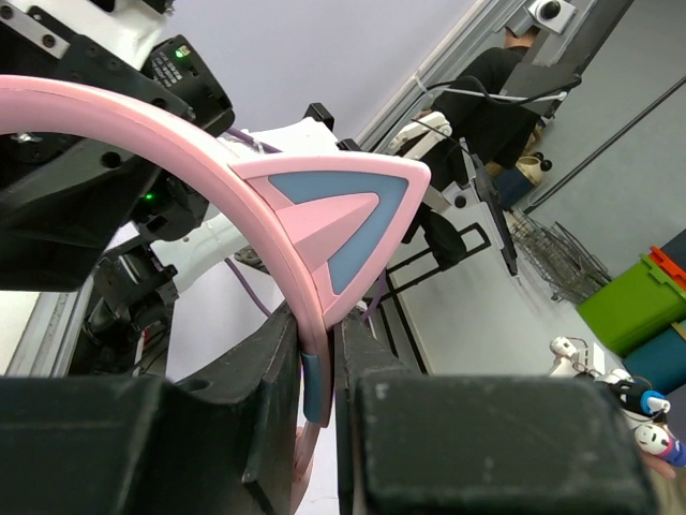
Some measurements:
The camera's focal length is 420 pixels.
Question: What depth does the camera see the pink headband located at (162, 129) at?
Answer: 95 millimeters

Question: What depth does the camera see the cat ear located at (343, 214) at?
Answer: 107 millimeters

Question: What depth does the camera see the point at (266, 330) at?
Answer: 110 millimeters

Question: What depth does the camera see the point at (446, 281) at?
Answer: 2688 millimeters

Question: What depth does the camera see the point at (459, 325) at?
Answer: 2493 millimeters

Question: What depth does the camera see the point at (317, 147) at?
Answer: 453 millimeters

